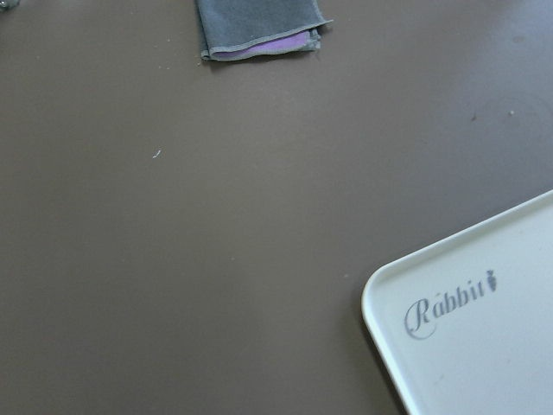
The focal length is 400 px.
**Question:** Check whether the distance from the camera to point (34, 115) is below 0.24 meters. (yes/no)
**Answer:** no

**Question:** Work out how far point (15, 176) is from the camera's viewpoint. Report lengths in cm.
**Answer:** I'd say 37.4 centimeters.

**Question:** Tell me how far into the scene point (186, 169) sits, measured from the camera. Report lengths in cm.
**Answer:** About 37.2 centimeters from the camera.

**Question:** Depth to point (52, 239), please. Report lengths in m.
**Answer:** Around 0.353 meters.

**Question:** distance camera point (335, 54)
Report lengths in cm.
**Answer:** 41.3 centimeters.

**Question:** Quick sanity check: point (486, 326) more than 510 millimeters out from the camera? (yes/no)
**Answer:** no

